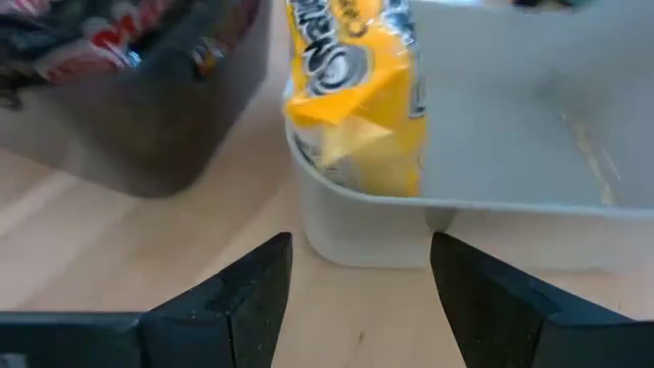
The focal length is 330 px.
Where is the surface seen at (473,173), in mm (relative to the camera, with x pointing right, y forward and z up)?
(83, 191, 8)

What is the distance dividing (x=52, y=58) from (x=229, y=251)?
0.10m

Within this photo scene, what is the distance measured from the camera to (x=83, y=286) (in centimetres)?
13.8

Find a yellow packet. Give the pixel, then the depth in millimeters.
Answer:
(357, 92), 92 millimeters

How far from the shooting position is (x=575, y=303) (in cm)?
6.2

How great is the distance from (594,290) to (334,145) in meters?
0.16

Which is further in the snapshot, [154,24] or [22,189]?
[22,189]

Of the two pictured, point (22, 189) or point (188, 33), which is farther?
point (22, 189)

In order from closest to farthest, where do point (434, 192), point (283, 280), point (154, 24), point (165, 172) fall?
point (283, 280) → point (154, 24) → point (165, 172) → point (434, 192)

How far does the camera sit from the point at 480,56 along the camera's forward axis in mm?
211

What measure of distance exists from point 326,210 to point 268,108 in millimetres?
111

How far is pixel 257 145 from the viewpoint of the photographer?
0.19 m

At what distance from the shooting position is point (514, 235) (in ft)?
0.40

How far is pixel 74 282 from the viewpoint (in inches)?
5.46

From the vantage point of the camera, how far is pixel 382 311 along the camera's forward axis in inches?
5.85

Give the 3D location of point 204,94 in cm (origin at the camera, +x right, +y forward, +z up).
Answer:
(-5.6, 14.7, 4.2)

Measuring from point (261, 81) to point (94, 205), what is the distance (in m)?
0.11

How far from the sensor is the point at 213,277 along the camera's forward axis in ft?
0.24
